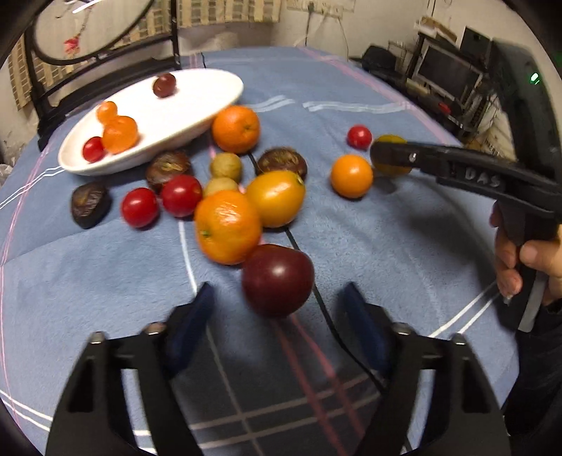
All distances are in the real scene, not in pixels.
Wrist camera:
The point at [337, 168] and the point at [127, 233] are 171 mm apart.
The distance from the camera to the point at [227, 113] is 166 mm.
In the real scene, the point at [339, 364] and the point at [409, 340] are separated by 55 mm, point to point.
Taking depth into account, the point at [182, 131] and the point at [227, 113] are 42 mm apart.
